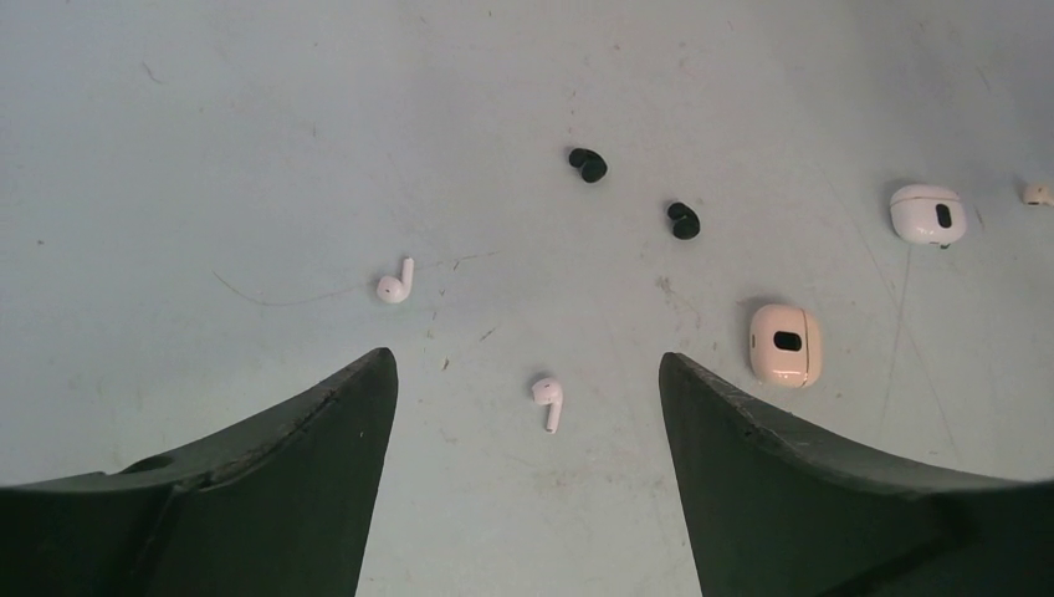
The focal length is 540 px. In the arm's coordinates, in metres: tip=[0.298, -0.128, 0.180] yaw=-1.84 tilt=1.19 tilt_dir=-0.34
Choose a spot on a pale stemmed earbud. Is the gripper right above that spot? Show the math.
Pale stemmed earbud: pixel (393, 289)
Going straight down, the gripper lands at: (476, 415)
Gap right in the picture ≈ -0.052 m
Gap up in the picture ≈ 0.072 m
Picture right, in the arm's axes = (cos(yaw), sin(yaw)) = (cos(-1.84), sin(-1.84)) = (-0.266, -0.964)
Picture up, in the arm's axes = (-sin(yaw), cos(yaw)) = (0.964, -0.266)
Move = gap right * picture right + gap up * picture up = -0.052 * (-0.266, -0.964) + 0.072 * (0.964, -0.266) = (0.083, 0.031) m
Goal = tip + move = (0.298, -0.128) + (0.083, 0.031) = (0.381, -0.097) m
Length of the move = sqrt(0.083^2 + 0.031^2) = 0.089 m
Lined up (within 0.02 m)? 0.089 >= 0.02, so no
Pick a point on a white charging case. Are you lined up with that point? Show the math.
White charging case: pixel (927, 210)
Going straight down, the gripper lands at: (476, 415)
Gap right in the picture ≈ 0.321 m
Gap up in the picture ≈ 0.148 m
Picture right, in the arm's axes = (cos(yaw), sin(yaw)) = (cos(-1.84), sin(-1.84)) = (-0.266, -0.964)
Picture up, in the arm's axes = (-sin(yaw), cos(yaw)) = (0.964, -0.266)
Move = gap right * picture right + gap up * picture up = 0.321 * (-0.266, -0.964) + 0.148 * (0.964, -0.266) = (0.057, -0.349) m
Goal = tip + move = (0.298, -0.128) + (0.057, -0.349) = (0.355, -0.477) m
Length of the move = sqrt(0.057^2 + (-0.349)^2) = 0.354 m
Lined up (within 0.02 m)? 0.354 >= 0.02, so no
